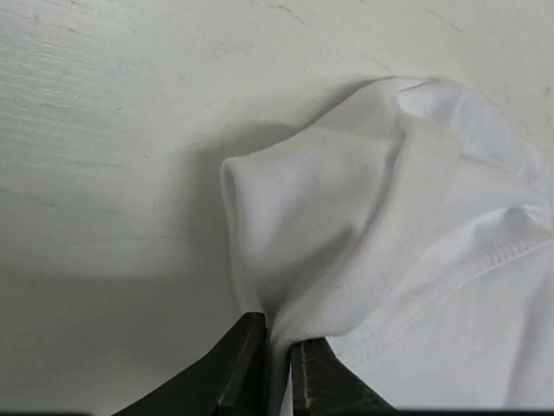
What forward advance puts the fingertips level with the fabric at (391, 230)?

Roughly 1.0 in.

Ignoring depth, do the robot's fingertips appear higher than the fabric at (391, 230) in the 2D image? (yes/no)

No.

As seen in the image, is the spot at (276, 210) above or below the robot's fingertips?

Above.

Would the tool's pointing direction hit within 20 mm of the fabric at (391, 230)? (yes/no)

no

